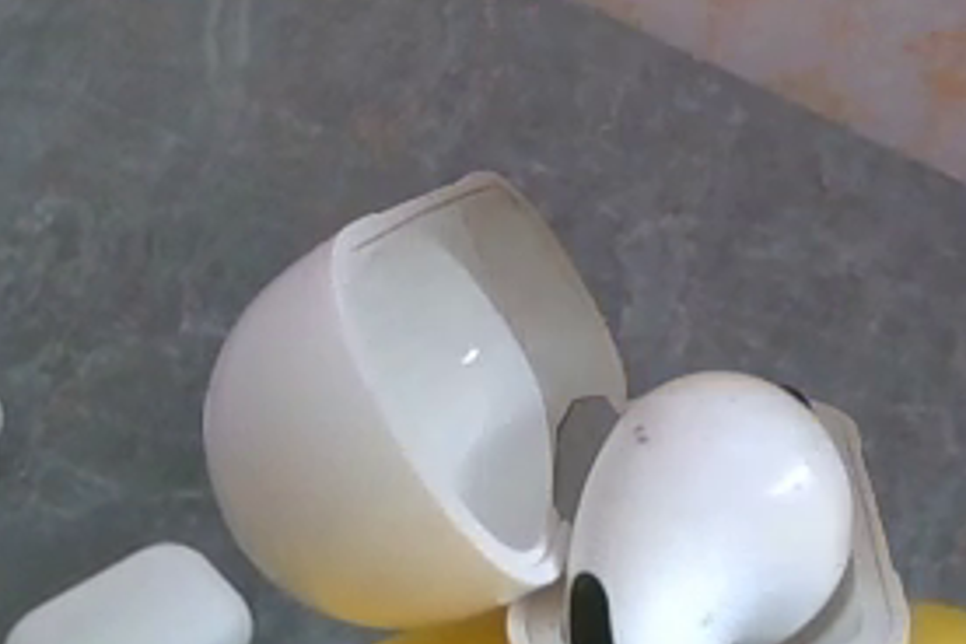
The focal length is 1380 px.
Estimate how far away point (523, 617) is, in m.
0.071
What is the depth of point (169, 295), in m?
0.505
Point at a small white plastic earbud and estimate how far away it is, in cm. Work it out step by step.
Position in the image: (712, 537)
Edge pixels: (575, 523), (852, 523)
Size in the image = 852 - 575 = 277 px
Real size ≈ 1.5 cm
Distance = focal length · real size / size in the image = 1380 · 1.5 / 277 = 7.5 cm
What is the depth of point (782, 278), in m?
0.618
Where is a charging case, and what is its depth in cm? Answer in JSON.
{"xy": [400, 383], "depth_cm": 6.9}
